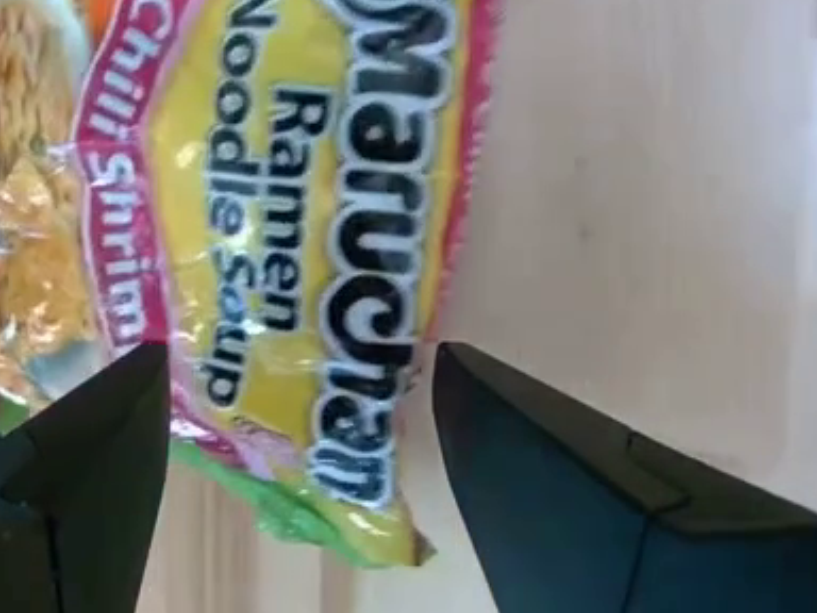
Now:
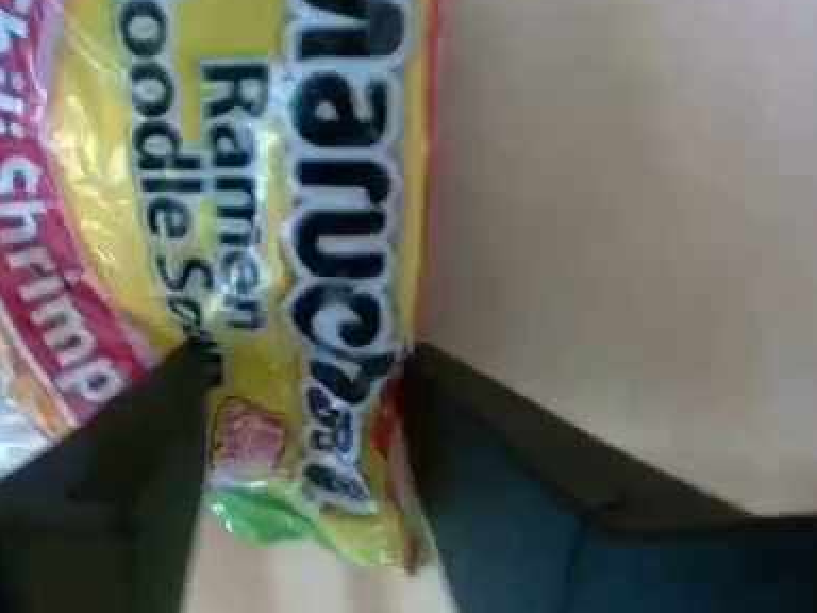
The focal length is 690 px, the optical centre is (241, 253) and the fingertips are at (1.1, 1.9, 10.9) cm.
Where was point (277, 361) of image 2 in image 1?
[305, 355]
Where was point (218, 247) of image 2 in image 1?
[262, 247]
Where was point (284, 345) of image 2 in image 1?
[313, 338]
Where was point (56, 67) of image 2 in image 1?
[169, 81]
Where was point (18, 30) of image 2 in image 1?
[151, 53]
